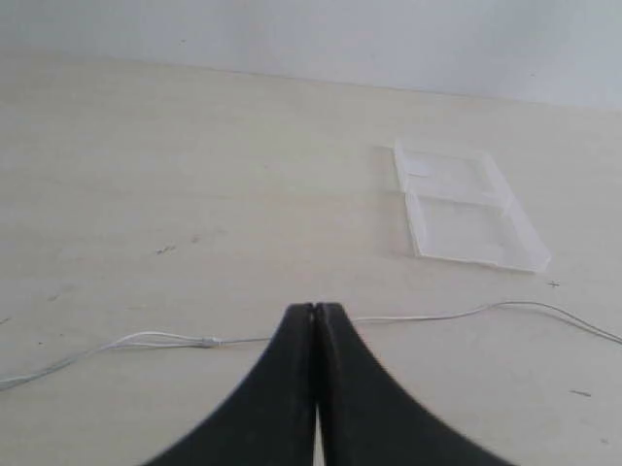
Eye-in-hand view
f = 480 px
In the comparison between the spot at (561,360) and the spot at (345,220), the closer to the camera is the spot at (561,360).
The spot at (458,48) has a depth from the camera of 685 millimetres.
From where the picture was taken, the spot at (517,342) is about 354 millimetres away.
A straight line from the spot at (75,86) to the spot at (561,360) would be 554 millimetres long.
